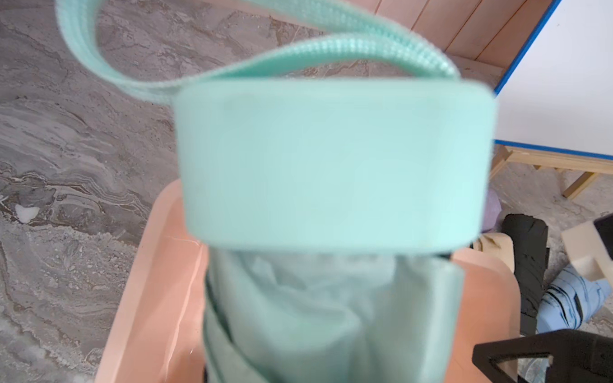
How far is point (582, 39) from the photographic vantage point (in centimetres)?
29.4

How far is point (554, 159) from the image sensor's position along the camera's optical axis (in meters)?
0.379

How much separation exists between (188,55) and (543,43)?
0.399 m

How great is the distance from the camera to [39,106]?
0.363 meters

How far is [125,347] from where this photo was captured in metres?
0.170

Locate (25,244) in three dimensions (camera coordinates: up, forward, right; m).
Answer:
(-0.051, 0.315, -0.284)

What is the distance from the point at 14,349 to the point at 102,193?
0.159m

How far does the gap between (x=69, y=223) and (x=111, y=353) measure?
22.0 cm

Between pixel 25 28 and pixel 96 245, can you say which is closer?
pixel 96 245

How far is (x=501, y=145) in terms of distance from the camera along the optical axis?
0.385 meters

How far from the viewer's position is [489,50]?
0.539 metres

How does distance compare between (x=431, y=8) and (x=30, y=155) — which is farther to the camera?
(x=431, y=8)

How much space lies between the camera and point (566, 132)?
0.370 meters

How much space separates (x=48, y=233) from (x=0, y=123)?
0.417 ft

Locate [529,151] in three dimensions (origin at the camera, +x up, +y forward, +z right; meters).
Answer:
(0.046, 0.379, 0.282)

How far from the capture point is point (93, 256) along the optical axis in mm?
322

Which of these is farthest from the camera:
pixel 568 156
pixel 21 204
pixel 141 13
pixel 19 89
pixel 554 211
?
pixel 554 211

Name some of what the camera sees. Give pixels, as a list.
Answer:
- umbrella (327, 327)
